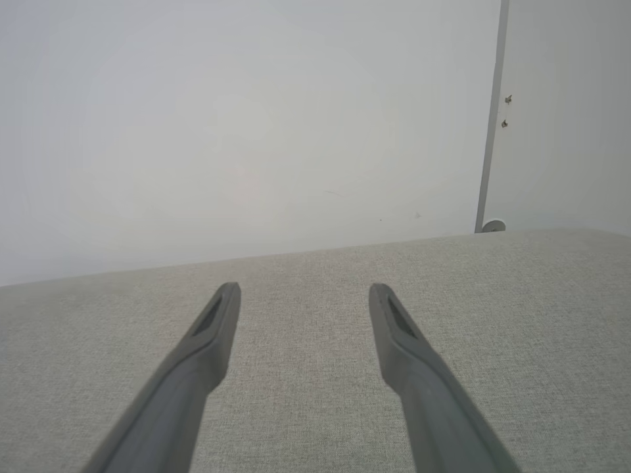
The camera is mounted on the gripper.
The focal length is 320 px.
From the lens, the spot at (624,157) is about 0.530 m away.
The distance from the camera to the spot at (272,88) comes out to 0.441 m.
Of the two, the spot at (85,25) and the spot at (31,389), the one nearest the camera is the spot at (31,389).
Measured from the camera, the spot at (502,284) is 0.304 m away.
